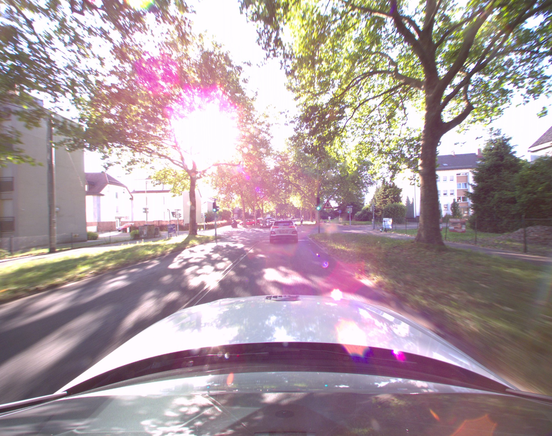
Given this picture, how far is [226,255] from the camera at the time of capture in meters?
8.96

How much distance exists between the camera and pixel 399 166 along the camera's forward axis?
15.0 meters

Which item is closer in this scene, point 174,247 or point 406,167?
point 174,247

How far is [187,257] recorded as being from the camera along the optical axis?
8714 millimetres

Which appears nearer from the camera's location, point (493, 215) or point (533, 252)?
point (533, 252)

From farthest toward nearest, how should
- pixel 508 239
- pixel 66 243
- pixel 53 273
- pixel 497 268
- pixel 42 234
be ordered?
1. pixel 66 243
2. pixel 42 234
3. pixel 508 239
4. pixel 53 273
5. pixel 497 268

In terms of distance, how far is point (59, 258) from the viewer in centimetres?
908

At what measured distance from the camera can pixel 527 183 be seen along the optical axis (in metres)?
15.0

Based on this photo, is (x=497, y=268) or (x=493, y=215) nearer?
(x=497, y=268)

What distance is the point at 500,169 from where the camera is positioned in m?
17.8

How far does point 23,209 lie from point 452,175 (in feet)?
193

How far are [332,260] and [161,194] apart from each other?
136ft

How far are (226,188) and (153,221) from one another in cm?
1540

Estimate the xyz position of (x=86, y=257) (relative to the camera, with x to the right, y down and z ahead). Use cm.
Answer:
(-798, 166, 851)

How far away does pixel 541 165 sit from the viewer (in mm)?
12025

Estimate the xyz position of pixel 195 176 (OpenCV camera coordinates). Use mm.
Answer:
(-7675, -3622, 18794)

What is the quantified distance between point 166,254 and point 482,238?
19289 mm

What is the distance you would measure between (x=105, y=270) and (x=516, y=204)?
24.0 meters

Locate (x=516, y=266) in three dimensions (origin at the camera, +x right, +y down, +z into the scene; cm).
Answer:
(568, 117, 495)

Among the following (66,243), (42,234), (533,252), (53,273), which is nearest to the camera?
(53,273)

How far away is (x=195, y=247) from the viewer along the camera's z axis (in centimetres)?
1198

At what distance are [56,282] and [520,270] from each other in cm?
1093

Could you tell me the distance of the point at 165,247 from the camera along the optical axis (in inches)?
435
